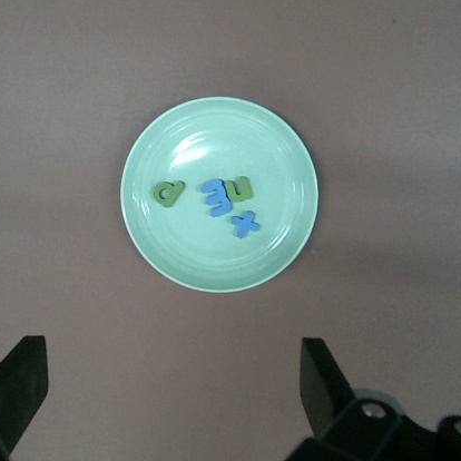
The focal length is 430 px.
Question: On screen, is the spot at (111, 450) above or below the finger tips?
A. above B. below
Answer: B

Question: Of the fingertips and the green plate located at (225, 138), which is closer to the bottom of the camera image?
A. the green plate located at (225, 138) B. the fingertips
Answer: B

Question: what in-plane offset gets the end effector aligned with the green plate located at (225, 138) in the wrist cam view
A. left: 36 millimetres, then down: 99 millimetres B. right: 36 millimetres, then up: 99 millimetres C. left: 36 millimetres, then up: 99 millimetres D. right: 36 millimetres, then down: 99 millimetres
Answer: B

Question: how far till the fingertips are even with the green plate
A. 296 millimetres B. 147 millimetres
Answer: A

